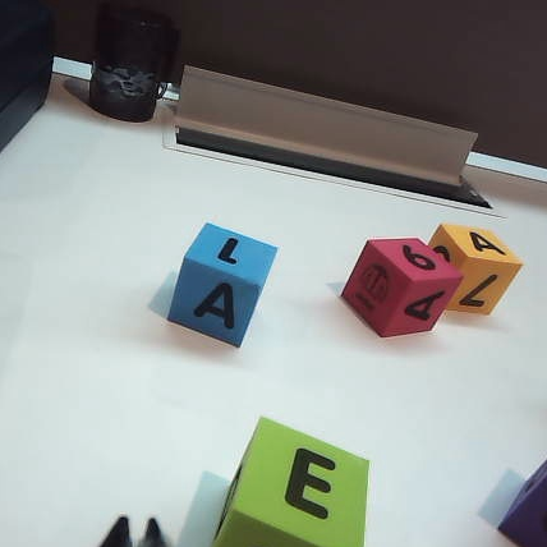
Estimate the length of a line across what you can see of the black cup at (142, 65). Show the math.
Physical size ≈ 8.5 cm
Edges: (95, 59), (172, 69)
Size in pixels = √((172 - 95)² + (69 - 59)²) = 78 px
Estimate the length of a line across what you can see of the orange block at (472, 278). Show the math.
Physical size ≈ 7.1 cm
Edges: (468, 312), (479, 227)
Size in pixels = √((479 - 468)² + (312 - 227)²) = 86 px
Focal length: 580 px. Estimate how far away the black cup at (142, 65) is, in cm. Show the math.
Distance from the camera = focal length · physical size / size in pixels = 580 · 8.5 / 78 = 63.2 cm
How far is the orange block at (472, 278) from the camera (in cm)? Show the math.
Distance from the camera = focal length · physical size / size in pixels = 580 · 7.1 / 86 = 47.9 cm
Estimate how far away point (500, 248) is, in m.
0.461
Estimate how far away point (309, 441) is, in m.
0.245
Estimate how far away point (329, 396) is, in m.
0.352
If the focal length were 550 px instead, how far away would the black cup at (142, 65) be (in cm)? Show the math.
Distance from the camera = focal length · physical size / size in pixels = 550 · 8.5 / 78 = 59.9 cm
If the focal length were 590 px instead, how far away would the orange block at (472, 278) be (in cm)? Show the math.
Distance from the camera = focal length · physical size / size in pixels = 590 · 7.1 / 86 = 48.7 cm
